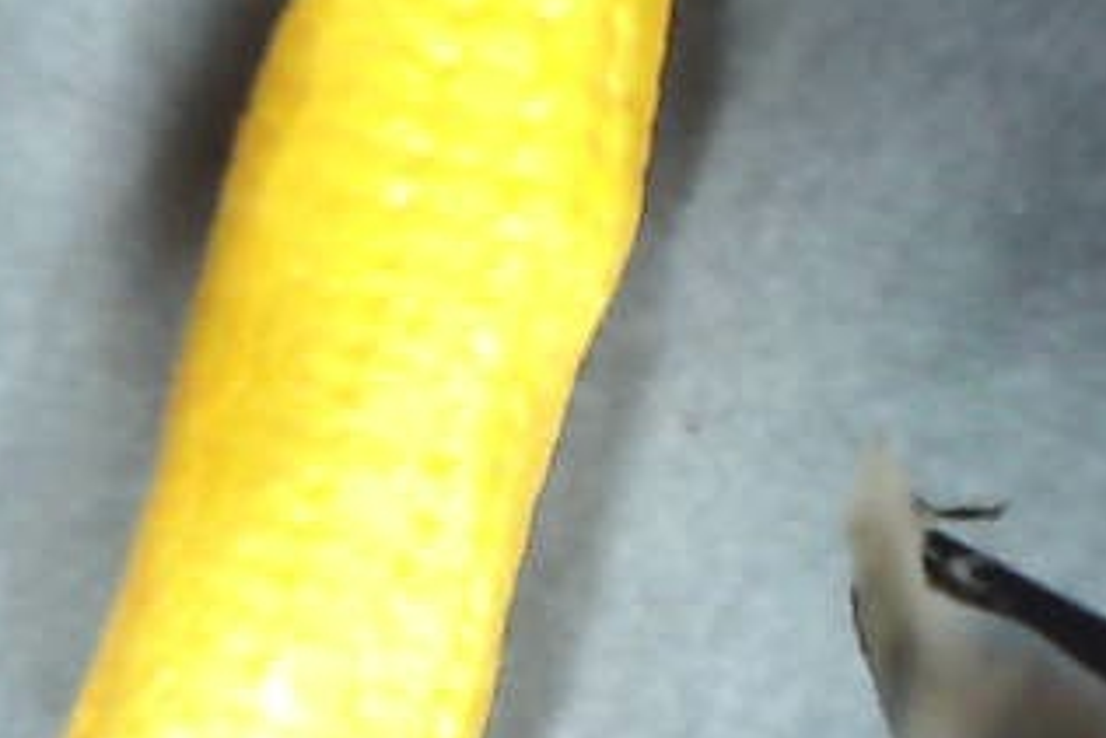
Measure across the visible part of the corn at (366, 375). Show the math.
True size ≈ 3.6 cm
Opposite edges: (189, 325), (559, 431)
Size in the image = √((559 − 189)² + (431 − 325)²) = 385 px
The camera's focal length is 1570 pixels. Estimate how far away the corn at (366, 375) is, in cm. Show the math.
Distance from the camera = focal length × true size / size in the image = 1570 × 3.6 / 385 = 14.7 cm
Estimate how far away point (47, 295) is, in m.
0.17
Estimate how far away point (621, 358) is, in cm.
16.8
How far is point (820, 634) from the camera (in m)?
0.17
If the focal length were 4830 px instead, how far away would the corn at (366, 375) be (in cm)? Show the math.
Distance from the camera = focal length × true size / size in the image = 4830 × 3.6 / 385 = 45.2 cm
